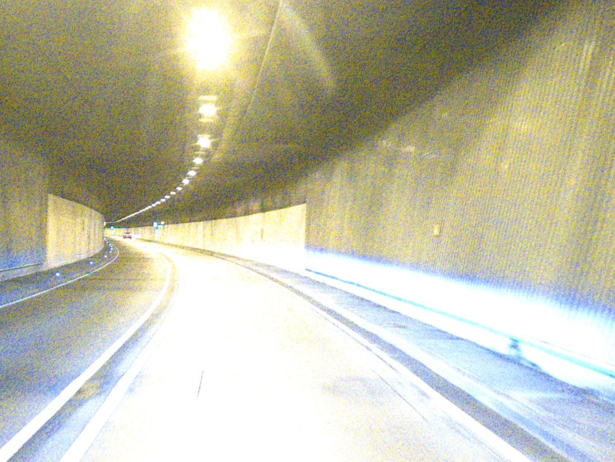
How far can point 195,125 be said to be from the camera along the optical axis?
92.5ft

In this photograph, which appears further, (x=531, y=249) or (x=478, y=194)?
(x=478, y=194)

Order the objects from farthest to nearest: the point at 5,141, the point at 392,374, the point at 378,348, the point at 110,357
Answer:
the point at 5,141 → the point at 378,348 → the point at 110,357 → the point at 392,374

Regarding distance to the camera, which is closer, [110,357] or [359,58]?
[110,357]

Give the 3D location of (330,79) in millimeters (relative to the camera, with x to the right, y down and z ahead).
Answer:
(512, -3156, 19142)

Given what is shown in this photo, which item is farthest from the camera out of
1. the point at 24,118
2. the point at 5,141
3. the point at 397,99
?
the point at 24,118

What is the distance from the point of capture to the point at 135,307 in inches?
737

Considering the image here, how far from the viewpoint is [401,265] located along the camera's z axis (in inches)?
681

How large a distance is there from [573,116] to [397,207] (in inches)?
354

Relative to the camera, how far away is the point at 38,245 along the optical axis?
29.0m

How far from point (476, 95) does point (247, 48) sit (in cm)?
538

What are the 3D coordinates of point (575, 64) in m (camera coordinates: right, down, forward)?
(2.76, -1.64, 9.11)

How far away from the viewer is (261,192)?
163 feet

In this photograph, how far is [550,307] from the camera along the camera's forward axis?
955 cm

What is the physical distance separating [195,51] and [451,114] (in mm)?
5420

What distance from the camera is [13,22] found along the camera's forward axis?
14.3 m

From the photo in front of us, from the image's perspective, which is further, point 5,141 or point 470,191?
point 5,141

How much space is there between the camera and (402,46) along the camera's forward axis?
15760mm

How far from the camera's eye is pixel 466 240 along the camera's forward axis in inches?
509

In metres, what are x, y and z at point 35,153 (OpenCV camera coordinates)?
(-8.83, -2.40, 28.01)

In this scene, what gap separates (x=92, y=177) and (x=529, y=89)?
41.9m

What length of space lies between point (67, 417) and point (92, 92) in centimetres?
1485

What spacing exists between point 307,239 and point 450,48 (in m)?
18.2
